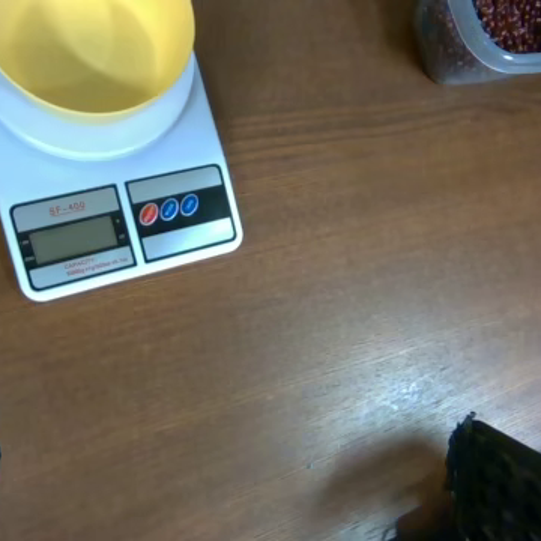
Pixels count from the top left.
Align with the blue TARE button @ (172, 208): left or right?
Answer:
left
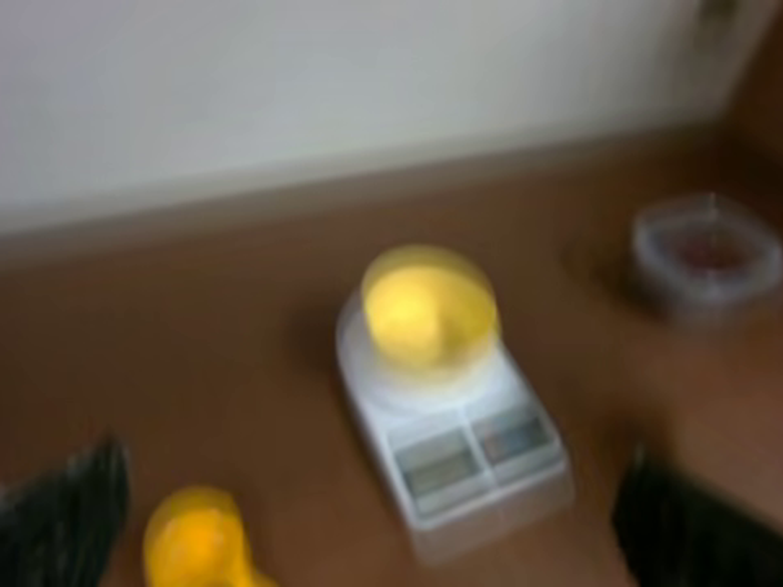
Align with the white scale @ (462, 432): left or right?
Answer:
right
